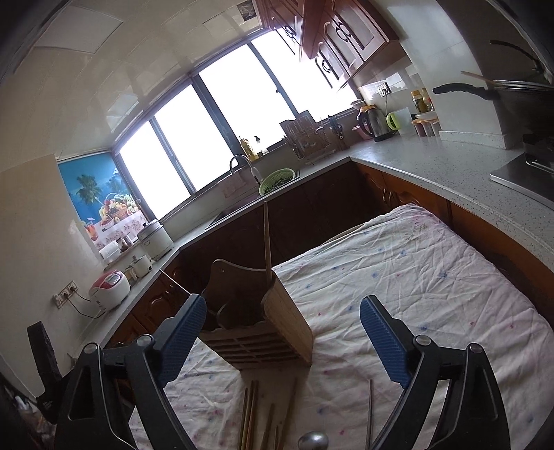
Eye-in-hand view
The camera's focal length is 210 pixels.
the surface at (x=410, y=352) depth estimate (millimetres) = 60
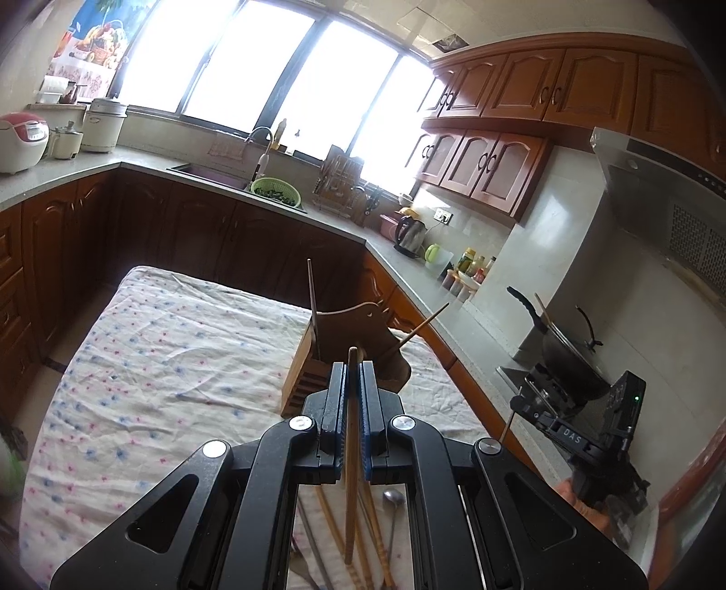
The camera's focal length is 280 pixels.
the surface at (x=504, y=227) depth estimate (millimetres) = 1337
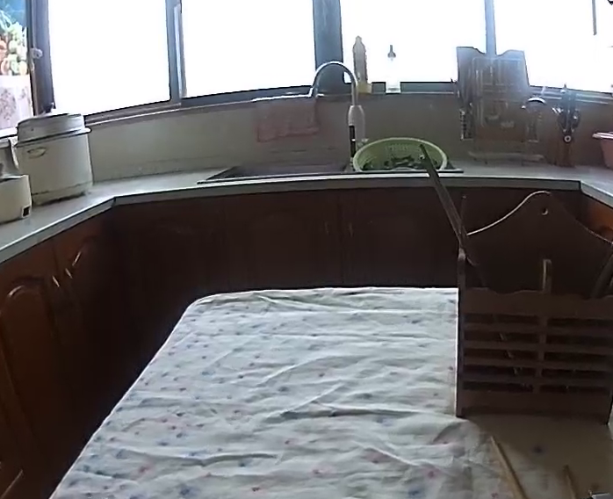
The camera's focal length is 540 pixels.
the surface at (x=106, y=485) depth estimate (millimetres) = 372
